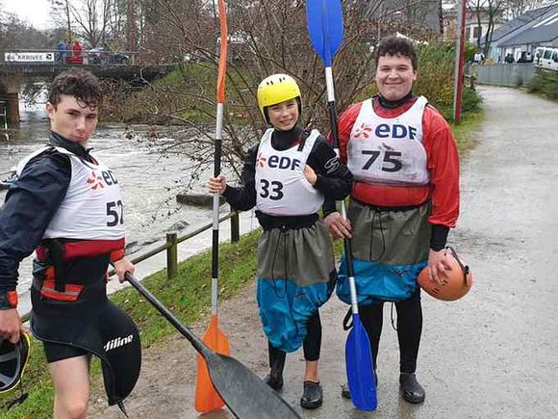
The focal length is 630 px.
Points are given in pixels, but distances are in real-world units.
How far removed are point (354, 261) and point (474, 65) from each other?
32.6m

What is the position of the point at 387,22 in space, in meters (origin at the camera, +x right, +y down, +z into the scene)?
(1.20, -2.10, 7.24)

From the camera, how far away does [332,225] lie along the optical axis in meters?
3.15

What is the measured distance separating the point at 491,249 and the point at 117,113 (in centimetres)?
439

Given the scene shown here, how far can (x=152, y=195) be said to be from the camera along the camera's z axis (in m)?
14.8

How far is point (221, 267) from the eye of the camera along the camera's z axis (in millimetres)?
6923

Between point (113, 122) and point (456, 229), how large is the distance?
4951mm

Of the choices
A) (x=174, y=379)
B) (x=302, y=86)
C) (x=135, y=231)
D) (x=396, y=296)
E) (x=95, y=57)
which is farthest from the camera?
(x=95, y=57)

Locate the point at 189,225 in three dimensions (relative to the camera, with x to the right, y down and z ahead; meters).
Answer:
(-1.68, 0.31, 11.74)

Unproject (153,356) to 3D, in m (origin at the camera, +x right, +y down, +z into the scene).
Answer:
(-0.87, 1.02, 4.32)

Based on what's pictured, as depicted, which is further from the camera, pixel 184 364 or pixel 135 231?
pixel 135 231

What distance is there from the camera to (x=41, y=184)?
7.44 ft

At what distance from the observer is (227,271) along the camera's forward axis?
6.62 metres

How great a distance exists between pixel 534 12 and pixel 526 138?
166ft

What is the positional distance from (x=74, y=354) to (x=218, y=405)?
3.75 ft

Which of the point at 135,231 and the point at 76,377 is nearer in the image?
the point at 76,377

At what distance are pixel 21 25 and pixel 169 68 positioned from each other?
35650 mm

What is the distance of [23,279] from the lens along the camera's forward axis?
8647 millimetres

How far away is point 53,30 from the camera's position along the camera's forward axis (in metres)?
53.8

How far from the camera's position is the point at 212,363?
305 centimetres

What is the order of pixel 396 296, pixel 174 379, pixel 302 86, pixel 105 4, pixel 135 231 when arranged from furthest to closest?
pixel 105 4
pixel 135 231
pixel 302 86
pixel 174 379
pixel 396 296

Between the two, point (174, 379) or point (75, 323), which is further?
point (174, 379)

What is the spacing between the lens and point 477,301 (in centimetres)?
508
